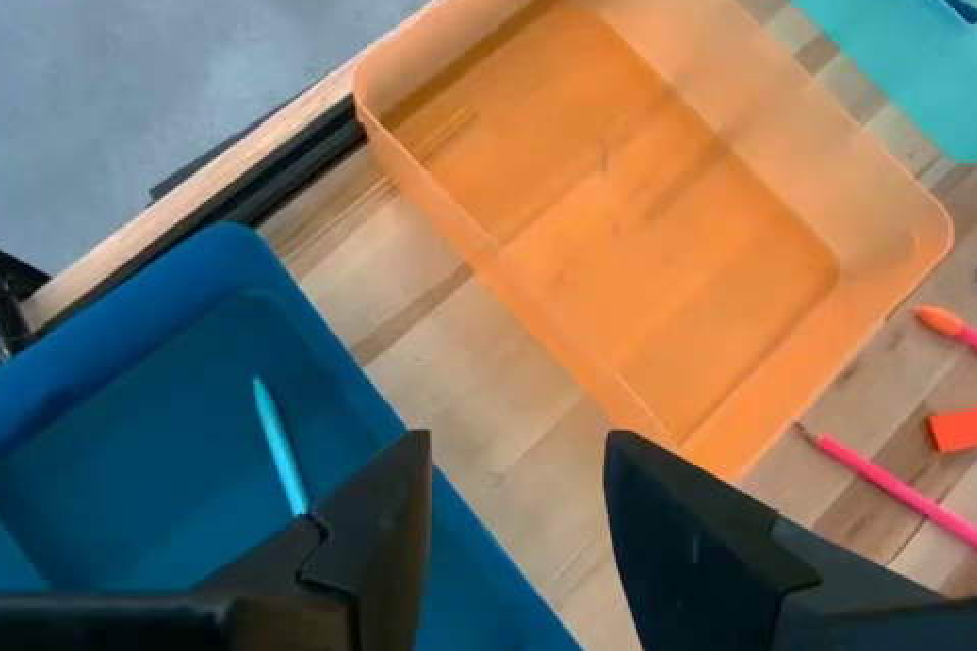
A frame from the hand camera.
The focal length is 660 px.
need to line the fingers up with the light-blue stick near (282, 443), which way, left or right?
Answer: left
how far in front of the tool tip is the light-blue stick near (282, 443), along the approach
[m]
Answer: about 0.196 metres
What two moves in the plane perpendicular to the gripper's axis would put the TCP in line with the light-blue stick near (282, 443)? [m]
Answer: 0.104 metres left / 0.101 metres down
